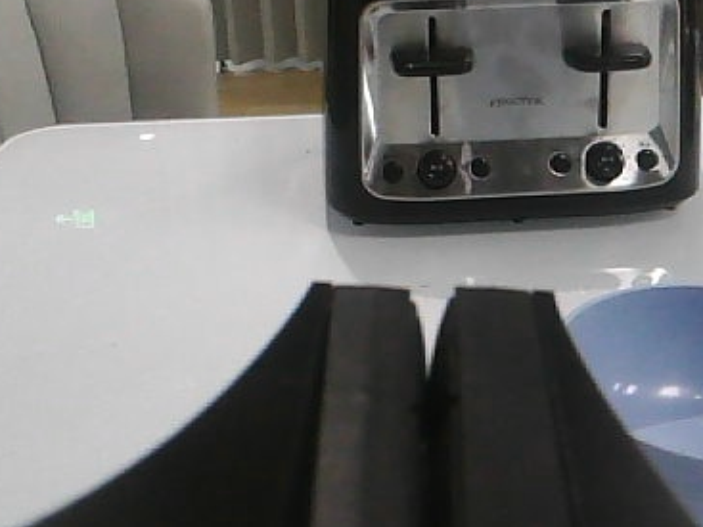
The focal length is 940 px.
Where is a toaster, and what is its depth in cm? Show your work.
Pixel: (512, 77)
Opposite edges: (324, 84), (697, 71)
Size in pixels = √((697 − 324)² + (84 − 71)²) = 373 px
Physical size ≈ 24.9 cm
Depth = focal length × physical size ÷ size in pixels = 940 × 24.9 ÷ 373 = 62.8 cm
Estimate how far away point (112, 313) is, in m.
0.56
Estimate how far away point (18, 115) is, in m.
1.55
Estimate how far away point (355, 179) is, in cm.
64.0
